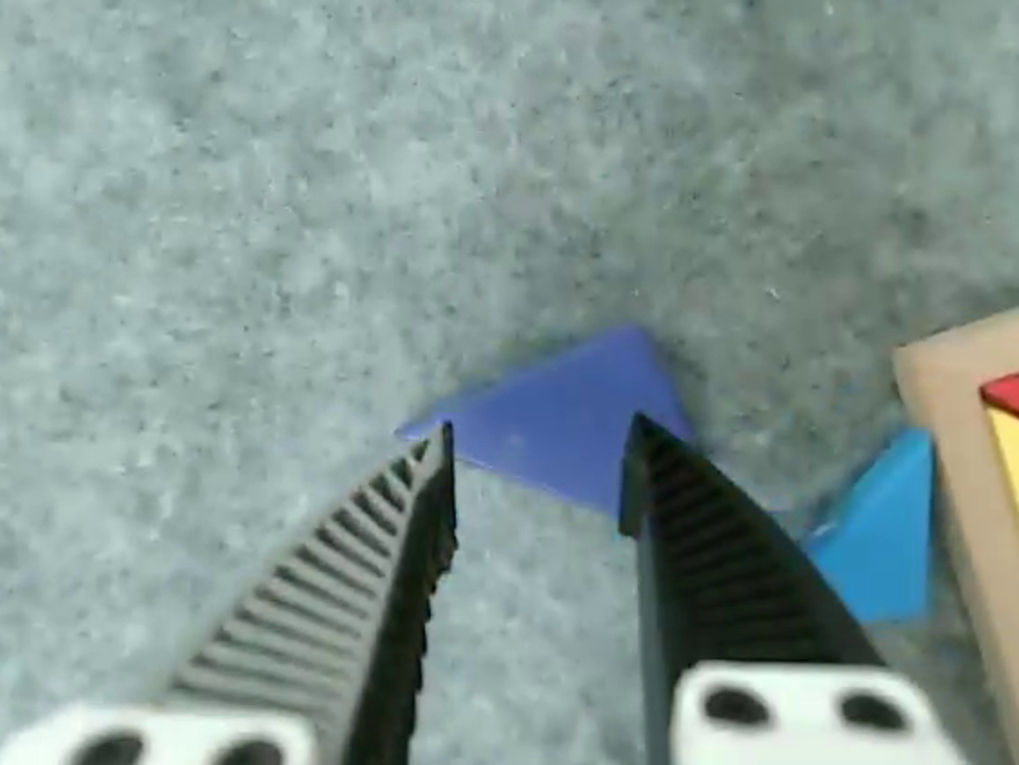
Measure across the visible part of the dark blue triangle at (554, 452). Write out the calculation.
Physical size ~ 2.5 cm
Edges: (519, 370), (575, 502)
Size in the image = sqrt((575 - 519)**2 + (502 - 370)**2) = 143 px
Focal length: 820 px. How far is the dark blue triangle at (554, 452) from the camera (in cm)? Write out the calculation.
Distance = focal length * physical size / size in the image = 820 * 2.5 / 143 = 14.3 cm
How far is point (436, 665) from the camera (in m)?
0.153
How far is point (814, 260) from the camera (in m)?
0.151
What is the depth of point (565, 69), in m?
0.147
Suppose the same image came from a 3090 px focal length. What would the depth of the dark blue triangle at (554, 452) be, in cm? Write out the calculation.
Distance = focal length * physical size / size in the image = 3090 * 2.5 / 143 = 54.0 cm
